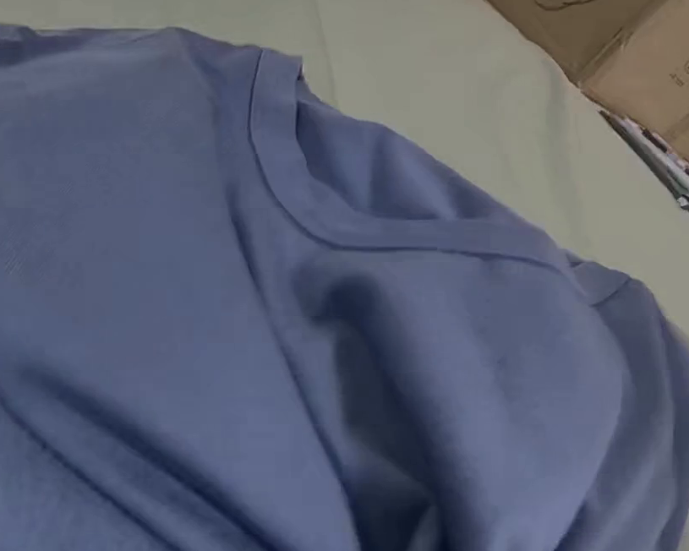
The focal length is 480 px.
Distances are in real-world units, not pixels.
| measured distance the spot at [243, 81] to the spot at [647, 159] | 532 millimetres |
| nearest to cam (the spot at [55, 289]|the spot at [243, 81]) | The spot at [55, 289] |
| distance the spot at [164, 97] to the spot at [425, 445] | 143 millimetres |
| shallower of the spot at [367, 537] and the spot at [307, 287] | The spot at [367, 537] |
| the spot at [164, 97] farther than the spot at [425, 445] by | 59 millimetres |
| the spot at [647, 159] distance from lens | 522 millimetres |
